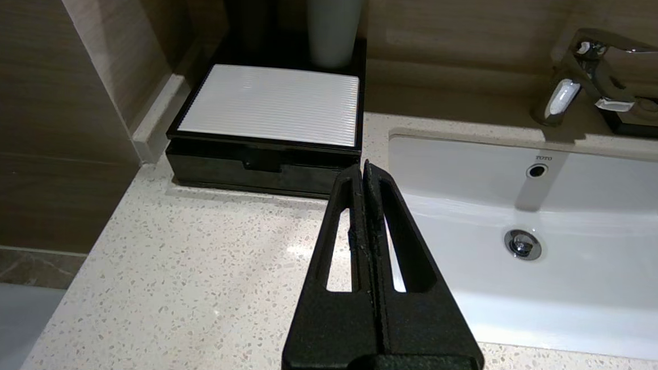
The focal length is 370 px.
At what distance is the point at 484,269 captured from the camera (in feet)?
1.809

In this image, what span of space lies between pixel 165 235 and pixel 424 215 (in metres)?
0.392

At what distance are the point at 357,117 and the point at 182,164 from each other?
0.207 m

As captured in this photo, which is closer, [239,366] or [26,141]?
[239,366]

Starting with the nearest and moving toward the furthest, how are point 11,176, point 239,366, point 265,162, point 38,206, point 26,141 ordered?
point 239,366
point 265,162
point 26,141
point 11,176
point 38,206

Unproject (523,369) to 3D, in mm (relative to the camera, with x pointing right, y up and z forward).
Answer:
(173, -164, 317)

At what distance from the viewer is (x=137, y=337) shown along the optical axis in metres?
0.325

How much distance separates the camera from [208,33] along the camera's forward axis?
0.589 m

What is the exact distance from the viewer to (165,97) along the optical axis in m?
0.492

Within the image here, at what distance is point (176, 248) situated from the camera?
1.271 feet

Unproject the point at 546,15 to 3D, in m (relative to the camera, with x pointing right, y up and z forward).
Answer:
(0.302, 0.235, 0.511)

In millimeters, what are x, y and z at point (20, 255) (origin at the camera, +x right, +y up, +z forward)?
(-562, -128, 662)

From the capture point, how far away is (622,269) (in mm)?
548

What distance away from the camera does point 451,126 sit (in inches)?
21.45

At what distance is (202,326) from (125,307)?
0.079 m

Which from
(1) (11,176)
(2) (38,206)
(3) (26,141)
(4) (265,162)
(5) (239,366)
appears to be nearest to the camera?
(5) (239,366)

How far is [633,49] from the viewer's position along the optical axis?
0.406 metres

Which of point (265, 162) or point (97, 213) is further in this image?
point (97, 213)

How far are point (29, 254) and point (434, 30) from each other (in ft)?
2.610

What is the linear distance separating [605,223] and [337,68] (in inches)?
19.92

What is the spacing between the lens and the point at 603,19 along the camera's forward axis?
50.7cm

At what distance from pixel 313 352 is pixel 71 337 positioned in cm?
35.8

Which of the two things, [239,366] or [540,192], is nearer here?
[239,366]
